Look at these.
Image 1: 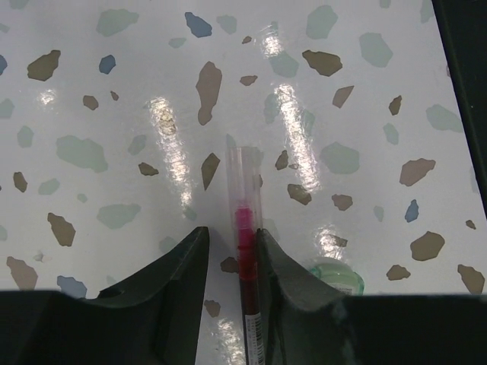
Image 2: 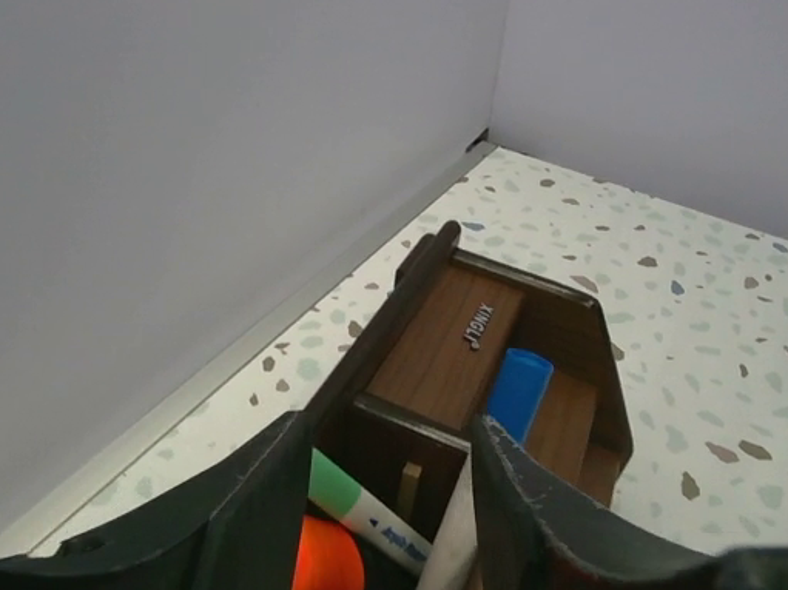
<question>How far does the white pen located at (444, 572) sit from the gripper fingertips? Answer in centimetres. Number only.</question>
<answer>6.2</answer>
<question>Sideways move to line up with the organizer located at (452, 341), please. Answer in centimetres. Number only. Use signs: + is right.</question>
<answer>+2.1</answer>
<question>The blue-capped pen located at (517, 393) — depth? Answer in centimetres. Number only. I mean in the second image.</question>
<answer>18.2</answer>
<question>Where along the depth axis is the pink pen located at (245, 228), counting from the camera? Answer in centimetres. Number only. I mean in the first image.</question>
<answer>15.0</answer>
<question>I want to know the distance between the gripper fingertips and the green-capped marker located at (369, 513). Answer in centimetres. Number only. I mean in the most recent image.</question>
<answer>5.6</answer>
